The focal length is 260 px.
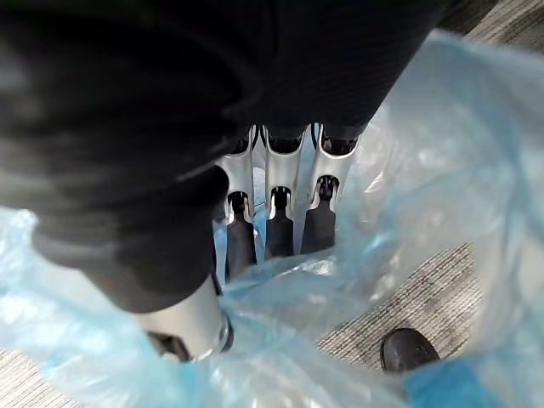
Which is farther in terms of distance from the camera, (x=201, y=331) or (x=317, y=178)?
(x=317, y=178)

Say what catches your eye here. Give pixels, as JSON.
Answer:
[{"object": "blue bag film", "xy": [443, 171]}]

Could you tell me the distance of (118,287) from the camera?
0.061m

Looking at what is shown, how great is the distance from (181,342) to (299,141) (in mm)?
88

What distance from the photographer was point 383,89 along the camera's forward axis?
6.8cm

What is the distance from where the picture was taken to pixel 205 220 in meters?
0.065

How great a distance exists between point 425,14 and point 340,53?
1.7 centimetres

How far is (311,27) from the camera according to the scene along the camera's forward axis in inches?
1.93

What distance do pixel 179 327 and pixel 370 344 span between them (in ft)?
1.529

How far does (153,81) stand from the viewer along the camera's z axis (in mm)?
43

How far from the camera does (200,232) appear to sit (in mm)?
64

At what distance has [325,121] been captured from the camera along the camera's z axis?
0.074 metres

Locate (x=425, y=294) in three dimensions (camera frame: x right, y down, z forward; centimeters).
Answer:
(28.8, 14.3, 45.6)

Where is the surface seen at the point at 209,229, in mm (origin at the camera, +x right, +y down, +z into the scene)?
(-14, 4, 68)

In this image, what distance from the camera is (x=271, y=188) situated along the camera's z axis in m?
0.132

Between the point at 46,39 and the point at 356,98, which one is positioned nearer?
the point at 46,39

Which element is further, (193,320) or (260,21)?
(193,320)
